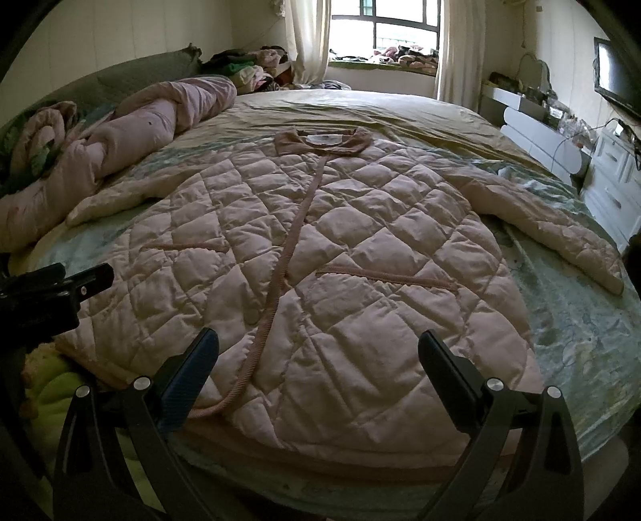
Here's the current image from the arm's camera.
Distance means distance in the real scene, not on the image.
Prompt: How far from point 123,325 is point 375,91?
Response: 298.2 centimeters

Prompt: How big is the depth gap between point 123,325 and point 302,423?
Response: 4.2 centimeters

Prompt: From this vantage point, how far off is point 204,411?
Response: 14.4 centimeters

